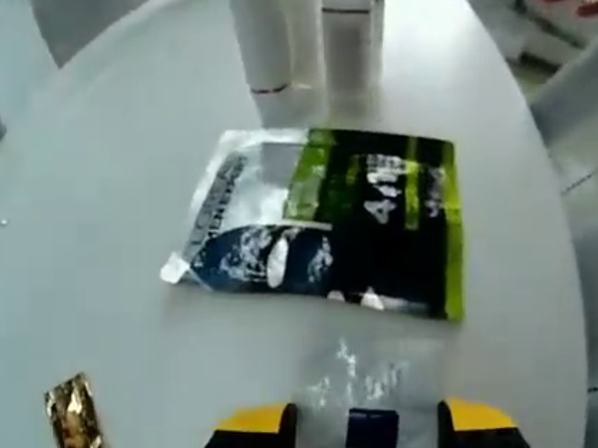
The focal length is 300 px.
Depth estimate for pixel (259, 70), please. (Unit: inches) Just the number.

6.6

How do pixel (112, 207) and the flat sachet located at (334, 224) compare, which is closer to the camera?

flat sachet located at (334, 224)

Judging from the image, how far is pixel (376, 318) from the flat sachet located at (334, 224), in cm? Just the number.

5.2

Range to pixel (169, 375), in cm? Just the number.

13.0

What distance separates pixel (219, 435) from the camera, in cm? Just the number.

7.7

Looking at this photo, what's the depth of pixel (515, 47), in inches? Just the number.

53.9

